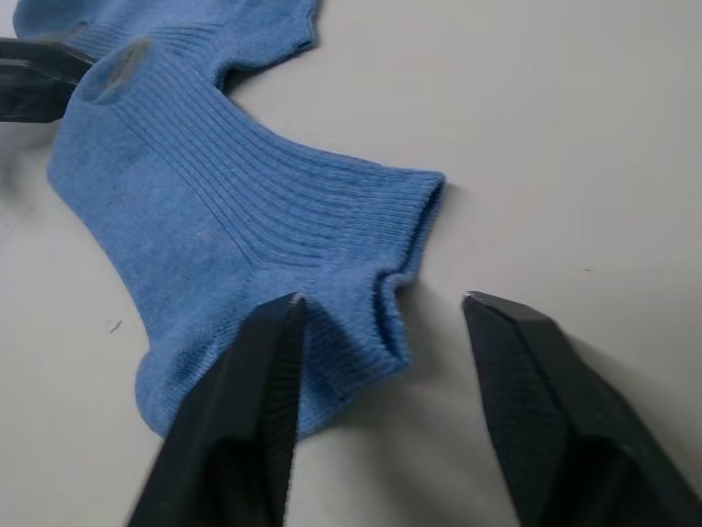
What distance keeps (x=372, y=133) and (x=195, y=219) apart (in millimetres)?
67

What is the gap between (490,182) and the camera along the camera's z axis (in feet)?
0.390

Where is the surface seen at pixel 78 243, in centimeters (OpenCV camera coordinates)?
(-12.3, -0.9, 19.1)

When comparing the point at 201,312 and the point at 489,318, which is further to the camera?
the point at 201,312

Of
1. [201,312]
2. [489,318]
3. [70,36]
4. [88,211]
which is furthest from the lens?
[70,36]

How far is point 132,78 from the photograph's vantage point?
0.186 m

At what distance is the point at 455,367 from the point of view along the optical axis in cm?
10.1

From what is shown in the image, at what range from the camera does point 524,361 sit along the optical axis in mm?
68

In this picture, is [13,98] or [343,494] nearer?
[343,494]

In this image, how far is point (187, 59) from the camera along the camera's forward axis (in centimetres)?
18.6

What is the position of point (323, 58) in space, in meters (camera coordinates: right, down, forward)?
(-0.011, -0.082, 0.172)

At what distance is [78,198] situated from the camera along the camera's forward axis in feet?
0.580

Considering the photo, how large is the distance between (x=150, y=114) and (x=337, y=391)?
0.144m

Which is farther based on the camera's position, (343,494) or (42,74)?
(42,74)

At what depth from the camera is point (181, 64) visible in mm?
178

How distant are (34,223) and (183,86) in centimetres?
11.3

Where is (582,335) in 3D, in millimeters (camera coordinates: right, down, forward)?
(52, 16, 95)

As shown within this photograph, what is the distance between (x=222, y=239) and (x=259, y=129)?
0.042 metres

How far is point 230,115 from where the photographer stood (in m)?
0.156

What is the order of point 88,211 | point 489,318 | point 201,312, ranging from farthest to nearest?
point 88,211 → point 201,312 → point 489,318

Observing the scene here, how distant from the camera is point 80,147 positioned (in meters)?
0.183

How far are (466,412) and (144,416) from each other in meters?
0.085

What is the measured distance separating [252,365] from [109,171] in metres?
0.147
